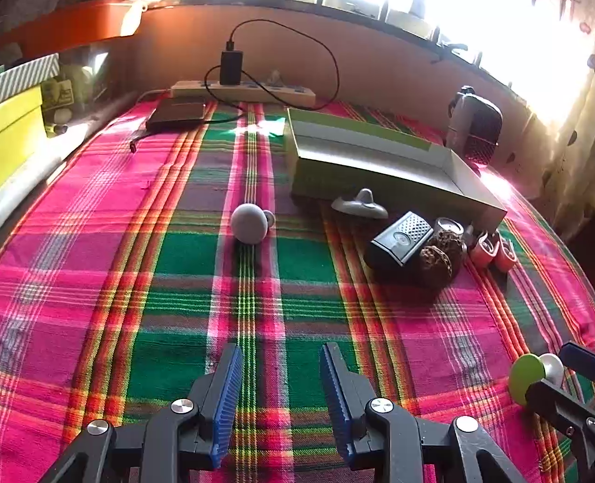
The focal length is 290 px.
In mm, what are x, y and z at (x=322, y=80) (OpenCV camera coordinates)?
(59, -355, 560)

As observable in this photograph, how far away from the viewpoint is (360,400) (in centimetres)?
7.6

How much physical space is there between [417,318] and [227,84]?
18.88 inches

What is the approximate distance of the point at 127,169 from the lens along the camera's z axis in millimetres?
235

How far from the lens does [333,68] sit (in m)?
0.543

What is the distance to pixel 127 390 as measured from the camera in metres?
0.100

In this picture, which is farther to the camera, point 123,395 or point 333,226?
point 333,226

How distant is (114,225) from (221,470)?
17.3 centimetres

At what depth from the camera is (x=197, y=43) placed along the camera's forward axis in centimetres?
46.7

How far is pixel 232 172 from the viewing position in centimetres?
25.3

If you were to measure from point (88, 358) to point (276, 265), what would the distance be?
0.397 ft

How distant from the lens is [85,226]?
0.171 meters

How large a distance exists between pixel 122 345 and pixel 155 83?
59.8 centimetres

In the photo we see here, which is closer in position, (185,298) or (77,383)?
(77,383)

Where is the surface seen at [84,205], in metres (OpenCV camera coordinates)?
(-0.173, -0.036, 0.188)

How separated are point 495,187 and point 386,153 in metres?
0.245

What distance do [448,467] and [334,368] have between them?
0.053 metres

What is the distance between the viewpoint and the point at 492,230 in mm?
274

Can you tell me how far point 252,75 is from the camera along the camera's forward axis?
535mm

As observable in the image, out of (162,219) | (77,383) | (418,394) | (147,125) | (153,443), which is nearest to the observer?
(153,443)

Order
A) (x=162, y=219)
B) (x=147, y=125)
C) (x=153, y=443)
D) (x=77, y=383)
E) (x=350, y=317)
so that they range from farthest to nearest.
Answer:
(x=147, y=125), (x=162, y=219), (x=350, y=317), (x=77, y=383), (x=153, y=443)

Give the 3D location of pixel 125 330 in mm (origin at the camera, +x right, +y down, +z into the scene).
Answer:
(-87, 43, 122)

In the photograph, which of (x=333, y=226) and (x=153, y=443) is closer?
(x=153, y=443)
